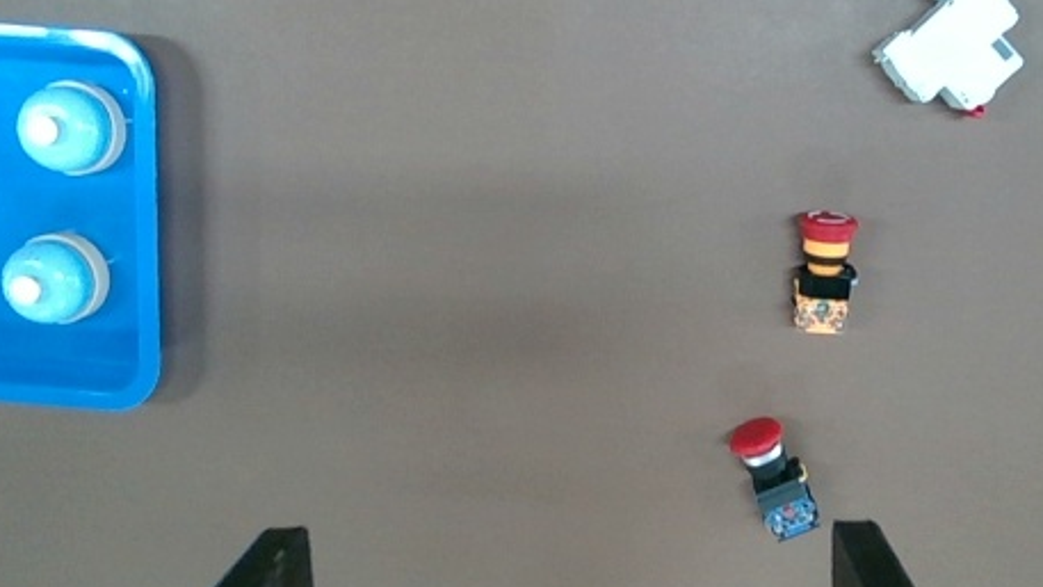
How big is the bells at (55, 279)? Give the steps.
True size ≈ 6.1 cm
Edges: (55, 234), (55, 323)
Size in the image = 323 - 234 = 89 px
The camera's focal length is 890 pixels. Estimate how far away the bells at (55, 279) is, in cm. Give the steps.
Distance = focal length × true size / size in the image = 890 × 6.1 / 89 = 61.0 cm
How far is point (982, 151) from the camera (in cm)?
58.4
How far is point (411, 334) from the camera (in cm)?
62.9
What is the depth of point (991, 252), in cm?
59.4
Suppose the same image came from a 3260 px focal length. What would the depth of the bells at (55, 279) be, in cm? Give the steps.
Distance = focal length × true size / size in the image = 3260 × 6.1 / 89 = 223.4 cm
